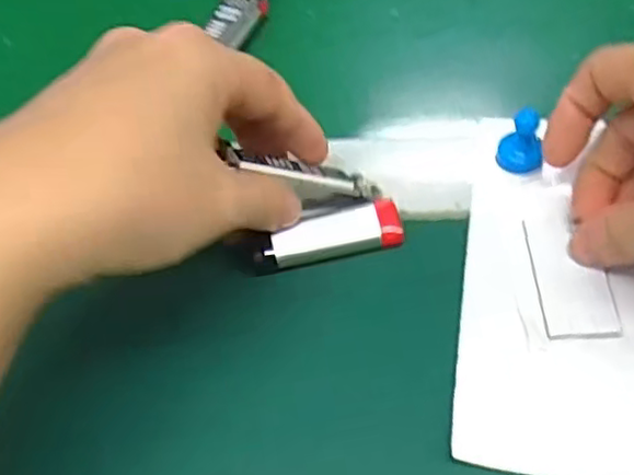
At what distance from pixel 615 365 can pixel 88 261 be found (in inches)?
6.69

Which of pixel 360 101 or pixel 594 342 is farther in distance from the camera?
pixel 360 101

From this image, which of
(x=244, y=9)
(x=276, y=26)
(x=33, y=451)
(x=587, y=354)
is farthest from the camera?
(x=276, y=26)

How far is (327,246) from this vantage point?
270 mm

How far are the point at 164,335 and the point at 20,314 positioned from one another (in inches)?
3.39

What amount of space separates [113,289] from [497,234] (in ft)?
0.45

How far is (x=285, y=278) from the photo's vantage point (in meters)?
0.27

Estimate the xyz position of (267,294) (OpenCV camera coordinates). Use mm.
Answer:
(-18, 21, 272)

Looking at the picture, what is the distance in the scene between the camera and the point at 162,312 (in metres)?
0.26

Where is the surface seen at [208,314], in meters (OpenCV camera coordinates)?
(-0.038, 0.027, 0.263)

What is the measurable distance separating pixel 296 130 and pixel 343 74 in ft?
2.24

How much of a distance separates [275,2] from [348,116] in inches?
6.69

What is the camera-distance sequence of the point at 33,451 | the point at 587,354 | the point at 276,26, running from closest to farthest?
the point at 33,451 < the point at 587,354 < the point at 276,26

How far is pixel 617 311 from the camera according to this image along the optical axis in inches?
9.96

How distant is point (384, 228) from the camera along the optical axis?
0.884 feet

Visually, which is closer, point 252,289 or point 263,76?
point 263,76

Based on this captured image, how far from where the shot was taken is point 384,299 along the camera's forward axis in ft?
0.91

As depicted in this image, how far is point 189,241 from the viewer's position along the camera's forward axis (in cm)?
20.2

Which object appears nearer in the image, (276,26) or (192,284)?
(192,284)

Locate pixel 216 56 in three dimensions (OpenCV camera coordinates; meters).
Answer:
(-0.030, -0.054, 0.220)

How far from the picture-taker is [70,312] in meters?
0.24

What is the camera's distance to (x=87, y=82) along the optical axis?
204mm

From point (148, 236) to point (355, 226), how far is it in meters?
0.10
